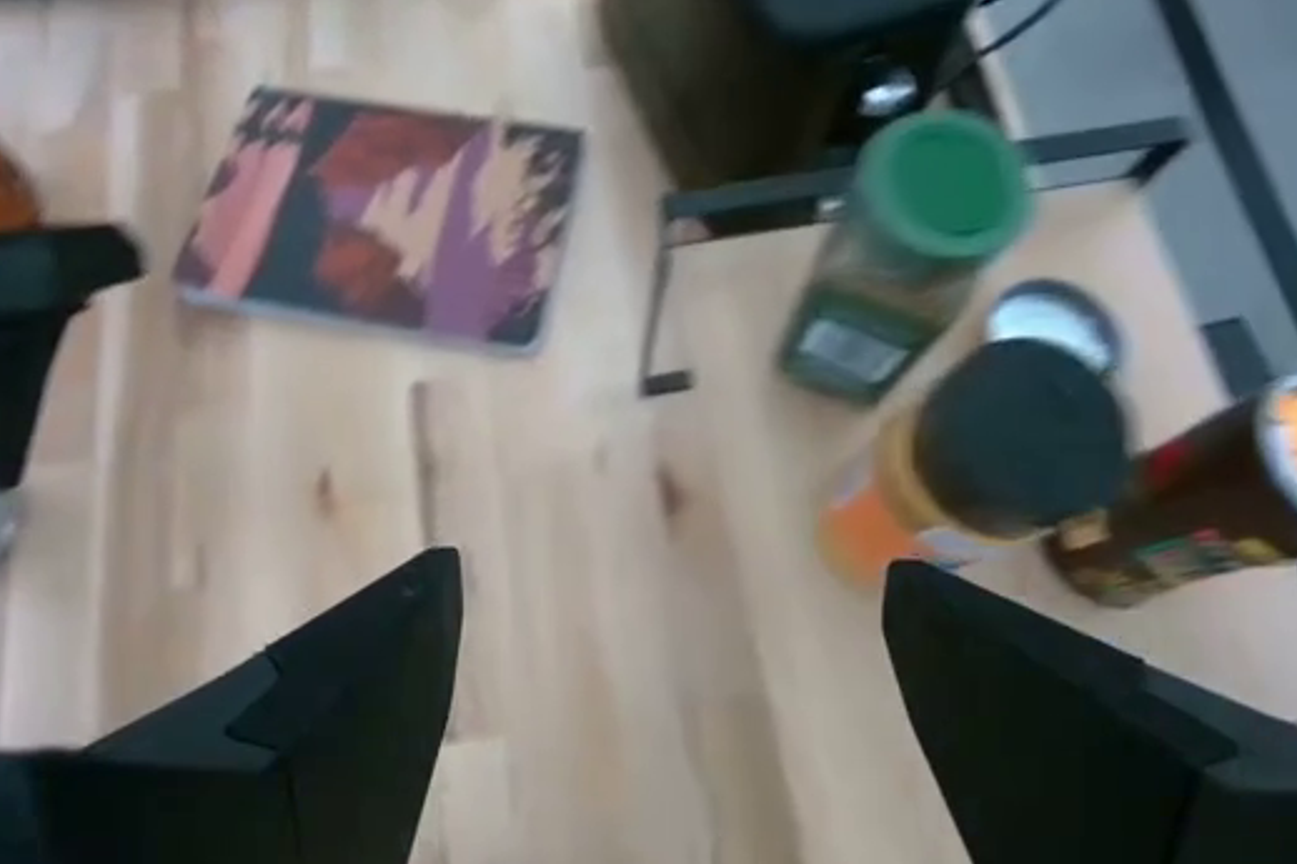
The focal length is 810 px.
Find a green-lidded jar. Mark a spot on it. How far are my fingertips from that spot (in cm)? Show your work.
Where the fingertips would meet: at (682, 592), depth ~ 10.9 cm
Green-lidded jar: at (940, 196), depth ~ 20.6 cm
Forward = object depth - fingertip depth = 20.6 - 10.9 = 9.7 cm
Right of the fingertips ~ 7.5 cm
Down from the fingertips ~ -8.4 cm
Distance = sqrt(forward**2 + right**2 + down**2) = sqrt(9.7**2 + 7.5**2 + (-8.4)**2) = 14.9 cm
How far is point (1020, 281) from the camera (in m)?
0.317
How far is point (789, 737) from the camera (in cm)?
26.8
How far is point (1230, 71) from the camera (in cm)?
147.0
